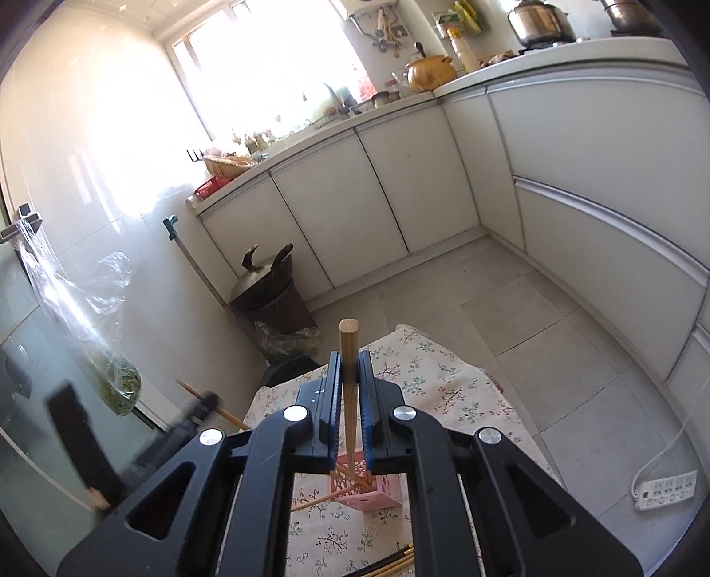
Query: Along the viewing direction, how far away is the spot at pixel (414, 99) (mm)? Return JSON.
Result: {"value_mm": 910}
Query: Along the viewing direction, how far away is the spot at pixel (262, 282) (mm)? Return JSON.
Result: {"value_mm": 964}
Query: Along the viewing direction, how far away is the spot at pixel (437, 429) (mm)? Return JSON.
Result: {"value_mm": 70}
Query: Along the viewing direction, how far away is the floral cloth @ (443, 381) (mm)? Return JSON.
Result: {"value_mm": 469}
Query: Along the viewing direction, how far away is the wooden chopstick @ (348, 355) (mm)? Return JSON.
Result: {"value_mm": 115}
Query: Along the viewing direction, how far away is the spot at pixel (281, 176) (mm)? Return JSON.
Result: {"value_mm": 1059}
